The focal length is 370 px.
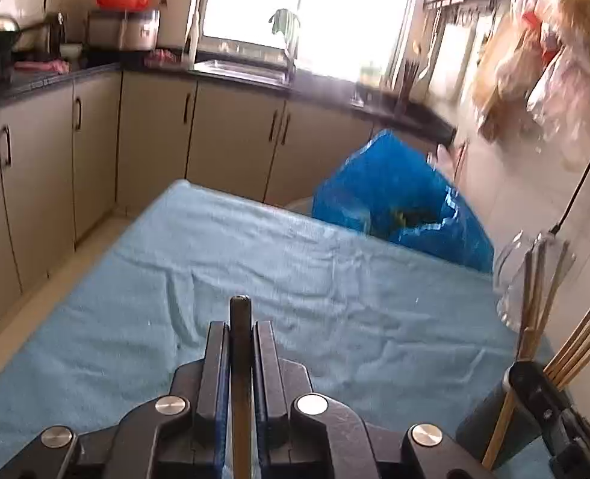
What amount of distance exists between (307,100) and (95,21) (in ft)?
3.26

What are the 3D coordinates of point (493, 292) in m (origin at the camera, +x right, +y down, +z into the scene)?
(0.369, 0.096, 0.607)

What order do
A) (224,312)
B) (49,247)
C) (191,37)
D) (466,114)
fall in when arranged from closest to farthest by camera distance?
(224,312) < (49,247) < (466,114) < (191,37)

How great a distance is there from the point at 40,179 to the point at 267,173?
0.93m

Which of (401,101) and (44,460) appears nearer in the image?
(44,460)

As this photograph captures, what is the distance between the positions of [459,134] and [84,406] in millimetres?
1519

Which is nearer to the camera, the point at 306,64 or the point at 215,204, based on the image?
the point at 215,204

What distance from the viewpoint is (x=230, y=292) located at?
43.2 centimetres

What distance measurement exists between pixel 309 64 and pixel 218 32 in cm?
56.2

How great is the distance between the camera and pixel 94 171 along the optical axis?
140.7cm

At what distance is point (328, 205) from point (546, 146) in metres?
0.61

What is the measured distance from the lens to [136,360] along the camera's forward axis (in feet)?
1.02

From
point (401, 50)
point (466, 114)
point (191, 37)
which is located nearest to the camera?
point (466, 114)

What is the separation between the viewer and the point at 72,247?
1387mm

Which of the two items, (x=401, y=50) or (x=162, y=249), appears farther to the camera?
(x=401, y=50)

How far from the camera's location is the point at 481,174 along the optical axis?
1134 mm

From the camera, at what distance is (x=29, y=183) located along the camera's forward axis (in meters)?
0.97

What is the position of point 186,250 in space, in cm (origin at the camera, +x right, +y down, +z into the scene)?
(-14.3, 1.5, 47.5)

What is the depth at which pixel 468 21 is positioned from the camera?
4.231 feet

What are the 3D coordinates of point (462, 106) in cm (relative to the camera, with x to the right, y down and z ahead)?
(71.9, -54.8, 137.6)

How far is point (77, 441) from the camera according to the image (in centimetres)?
5.8

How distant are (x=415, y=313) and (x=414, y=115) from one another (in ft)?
4.83

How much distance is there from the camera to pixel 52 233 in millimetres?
1198
